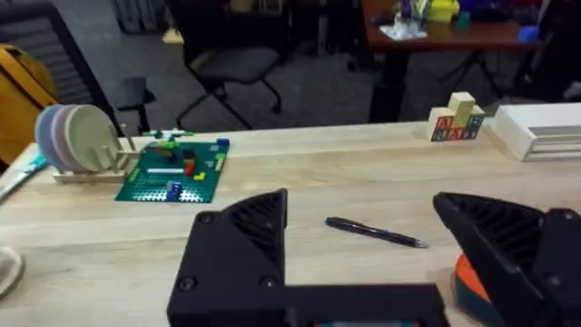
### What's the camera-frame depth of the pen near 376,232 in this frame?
About 47cm

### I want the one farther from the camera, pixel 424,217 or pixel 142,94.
Pixel 142,94

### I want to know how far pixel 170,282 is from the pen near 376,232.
About 29cm

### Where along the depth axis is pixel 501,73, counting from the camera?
About 267cm

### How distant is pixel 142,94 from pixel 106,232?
About 79cm

